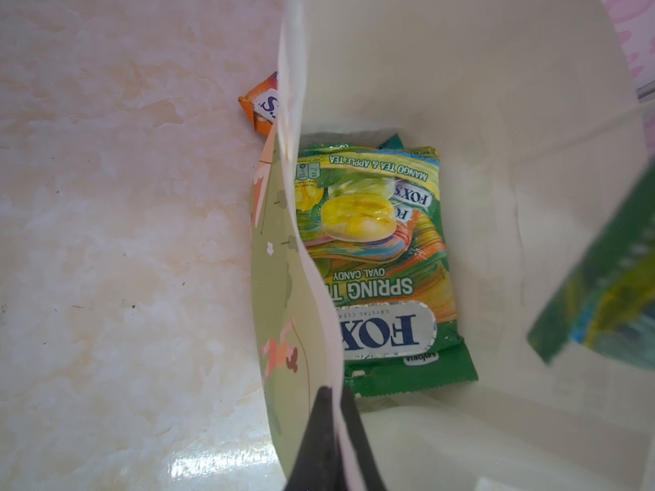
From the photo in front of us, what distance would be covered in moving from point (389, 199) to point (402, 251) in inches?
1.28

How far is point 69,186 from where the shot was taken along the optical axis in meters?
0.267

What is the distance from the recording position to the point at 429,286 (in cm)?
18.4

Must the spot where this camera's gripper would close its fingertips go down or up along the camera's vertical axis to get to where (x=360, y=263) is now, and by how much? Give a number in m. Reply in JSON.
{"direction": "up", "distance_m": 0.039}

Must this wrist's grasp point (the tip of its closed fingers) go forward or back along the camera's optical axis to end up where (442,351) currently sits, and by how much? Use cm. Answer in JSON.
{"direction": "forward", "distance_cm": 9.5}

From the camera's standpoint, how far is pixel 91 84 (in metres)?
0.283

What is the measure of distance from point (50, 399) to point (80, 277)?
0.098m

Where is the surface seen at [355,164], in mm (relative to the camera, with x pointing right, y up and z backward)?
(19, 49, -178)

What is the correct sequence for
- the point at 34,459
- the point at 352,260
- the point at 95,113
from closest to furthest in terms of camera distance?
1. the point at 352,260
2. the point at 34,459
3. the point at 95,113

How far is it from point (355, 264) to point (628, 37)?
670mm

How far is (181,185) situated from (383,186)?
0.741 feet

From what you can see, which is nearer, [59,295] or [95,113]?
[59,295]

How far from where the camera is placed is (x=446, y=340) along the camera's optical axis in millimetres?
188

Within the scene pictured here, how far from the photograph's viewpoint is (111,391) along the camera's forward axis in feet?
0.837

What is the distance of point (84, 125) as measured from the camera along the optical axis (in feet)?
0.909

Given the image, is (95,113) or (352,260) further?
(95,113)

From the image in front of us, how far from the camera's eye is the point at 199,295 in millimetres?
287

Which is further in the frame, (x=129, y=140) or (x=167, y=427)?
(x=129, y=140)

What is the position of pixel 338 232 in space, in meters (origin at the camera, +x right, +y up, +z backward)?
(0.008, 0.008, -0.176)

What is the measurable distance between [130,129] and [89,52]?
8.2 centimetres

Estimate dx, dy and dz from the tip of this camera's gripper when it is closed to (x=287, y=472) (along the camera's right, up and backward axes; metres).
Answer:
(-0.021, -0.046, -0.029)

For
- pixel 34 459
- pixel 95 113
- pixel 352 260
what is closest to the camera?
pixel 352 260

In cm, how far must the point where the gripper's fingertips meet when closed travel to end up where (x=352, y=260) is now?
9.4

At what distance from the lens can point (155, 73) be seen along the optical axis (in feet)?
0.993

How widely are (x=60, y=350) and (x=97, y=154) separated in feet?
0.566

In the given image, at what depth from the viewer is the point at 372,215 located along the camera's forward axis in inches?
6.86

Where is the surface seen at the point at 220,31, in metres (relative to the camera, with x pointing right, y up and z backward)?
(-0.127, 0.240, -0.331)
